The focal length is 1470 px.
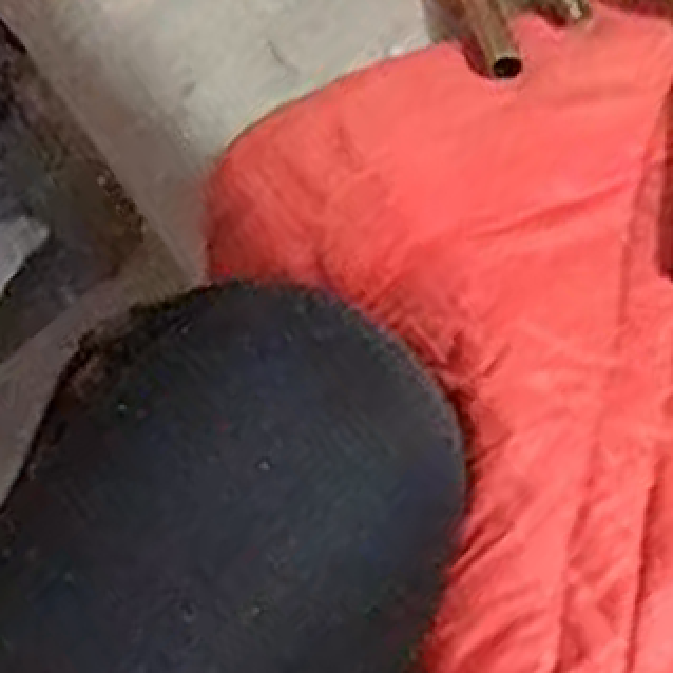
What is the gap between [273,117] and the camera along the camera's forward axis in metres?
0.46

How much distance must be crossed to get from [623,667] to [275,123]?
19.2 cm

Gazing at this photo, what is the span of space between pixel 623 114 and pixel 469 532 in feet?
0.51

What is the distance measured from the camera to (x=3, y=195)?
0.94 m

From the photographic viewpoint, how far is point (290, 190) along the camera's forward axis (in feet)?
1.44

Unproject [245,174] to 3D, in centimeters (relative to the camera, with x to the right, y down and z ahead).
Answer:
(-2.8, -5.0, 45.4)

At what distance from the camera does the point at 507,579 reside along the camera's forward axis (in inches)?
14.87

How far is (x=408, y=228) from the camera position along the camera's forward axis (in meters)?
0.43

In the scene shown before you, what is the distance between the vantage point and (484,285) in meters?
0.42

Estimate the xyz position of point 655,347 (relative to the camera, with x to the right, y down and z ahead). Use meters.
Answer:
(0.089, 0.003, 0.418)

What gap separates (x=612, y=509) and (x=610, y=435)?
2.1 cm

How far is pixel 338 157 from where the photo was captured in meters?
0.44

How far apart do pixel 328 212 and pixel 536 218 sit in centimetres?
6.2

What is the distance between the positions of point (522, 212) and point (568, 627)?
12.5cm

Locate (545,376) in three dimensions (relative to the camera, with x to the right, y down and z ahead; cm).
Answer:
(5.6, 1.0, 40.3)

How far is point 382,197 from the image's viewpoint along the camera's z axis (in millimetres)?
432

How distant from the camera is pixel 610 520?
38.5cm
